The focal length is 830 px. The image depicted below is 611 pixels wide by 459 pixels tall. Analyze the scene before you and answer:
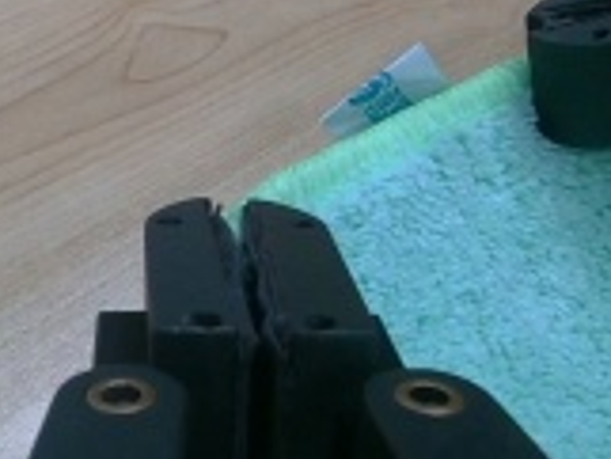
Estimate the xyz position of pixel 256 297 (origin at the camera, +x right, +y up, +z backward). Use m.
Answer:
(-0.006, -0.008, -0.095)

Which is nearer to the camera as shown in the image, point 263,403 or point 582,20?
point 263,403

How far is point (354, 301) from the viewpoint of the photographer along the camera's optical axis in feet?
0.287

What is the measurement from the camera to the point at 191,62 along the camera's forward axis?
19.1 centimetres

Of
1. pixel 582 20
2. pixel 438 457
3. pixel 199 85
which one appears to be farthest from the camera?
pixel 199 85

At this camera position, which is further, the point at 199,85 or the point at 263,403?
the point at 199,85

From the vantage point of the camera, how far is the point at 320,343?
0.080 metres

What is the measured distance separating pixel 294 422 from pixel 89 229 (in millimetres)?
88

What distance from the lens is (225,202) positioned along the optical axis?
170 millimetres

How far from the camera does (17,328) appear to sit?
0.459 ft

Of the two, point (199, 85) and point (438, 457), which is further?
point (199, 85)

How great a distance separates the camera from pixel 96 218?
0.521 feet

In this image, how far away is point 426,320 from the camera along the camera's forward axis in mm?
127

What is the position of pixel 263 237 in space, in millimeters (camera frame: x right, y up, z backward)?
(-5, -1, -101)

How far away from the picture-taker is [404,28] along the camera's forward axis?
22.2 centimetres

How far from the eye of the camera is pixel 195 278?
92 mm

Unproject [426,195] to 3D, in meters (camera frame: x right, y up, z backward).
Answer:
(0.019, 0.005, -0.137)

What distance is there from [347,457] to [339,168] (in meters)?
0.057

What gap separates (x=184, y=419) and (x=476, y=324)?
70 mm

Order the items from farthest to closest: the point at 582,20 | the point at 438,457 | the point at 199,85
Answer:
the point at 199,85, the point at 582,20, the point at 438,457

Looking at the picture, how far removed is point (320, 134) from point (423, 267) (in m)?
0.068

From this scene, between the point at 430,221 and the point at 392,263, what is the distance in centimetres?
1.2

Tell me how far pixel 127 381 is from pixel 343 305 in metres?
0.024
